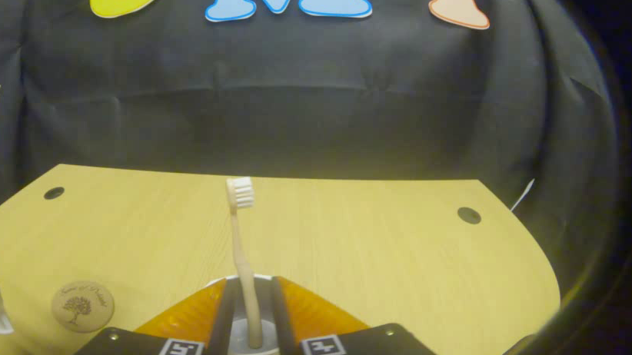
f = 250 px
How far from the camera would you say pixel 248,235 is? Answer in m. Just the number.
0.345

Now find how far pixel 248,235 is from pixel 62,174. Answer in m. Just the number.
0.526

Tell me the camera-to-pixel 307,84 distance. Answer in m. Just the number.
0.498

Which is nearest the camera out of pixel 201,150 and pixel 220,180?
pixel 220,180

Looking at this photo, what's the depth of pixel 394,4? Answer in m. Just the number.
0.402

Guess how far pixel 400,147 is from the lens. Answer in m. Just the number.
0.562

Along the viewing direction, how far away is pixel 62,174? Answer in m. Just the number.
0.370

